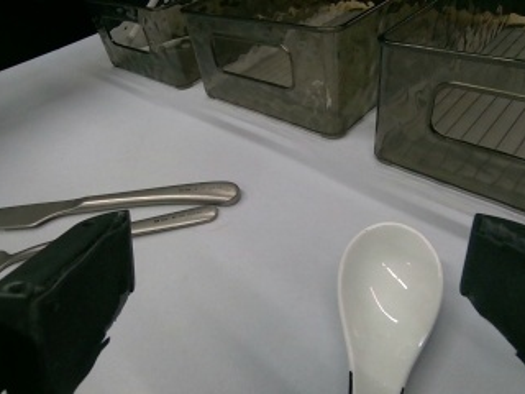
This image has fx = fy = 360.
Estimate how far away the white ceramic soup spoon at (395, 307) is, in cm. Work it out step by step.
Real span ≈ 3.9 cm
Endpoints: (338, 307), (440, 307)
Apparent span = 440 - 338 = 102 px
Depth = focal length · real span / apparent span = 360 · 3.9 / 102 = 13.8 cm
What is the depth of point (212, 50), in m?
0.286
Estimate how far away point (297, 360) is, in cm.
14.6
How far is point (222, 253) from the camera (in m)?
0.194
